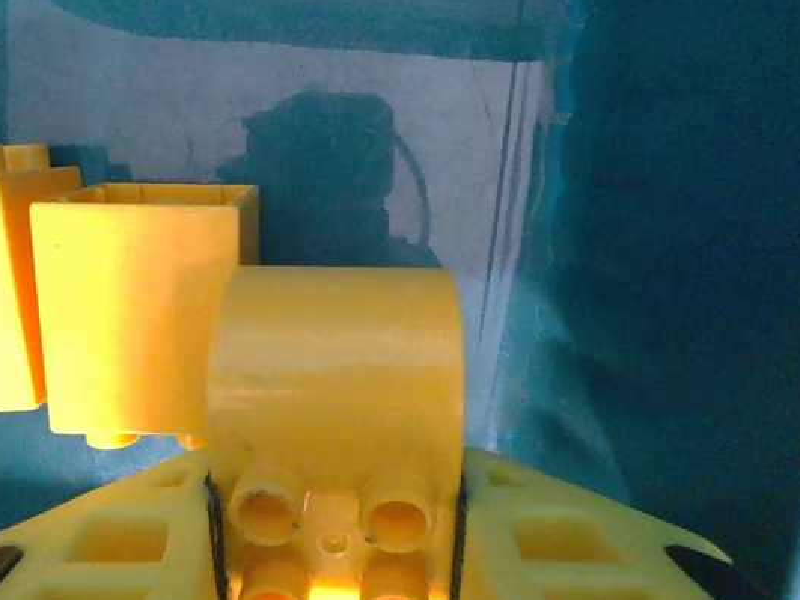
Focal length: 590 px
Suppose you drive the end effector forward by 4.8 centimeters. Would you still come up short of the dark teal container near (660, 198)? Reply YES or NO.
NO
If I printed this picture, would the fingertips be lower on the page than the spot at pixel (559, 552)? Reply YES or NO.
NO
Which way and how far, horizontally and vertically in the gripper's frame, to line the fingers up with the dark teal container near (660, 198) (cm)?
Right by 5.2 centimeters, then up by 4.0 centimeters
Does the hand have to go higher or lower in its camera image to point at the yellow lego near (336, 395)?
Up
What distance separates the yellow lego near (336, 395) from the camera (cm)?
Roughly 7.1 centimeters
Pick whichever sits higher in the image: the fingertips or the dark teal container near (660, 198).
The dark teal container near (660, 198)
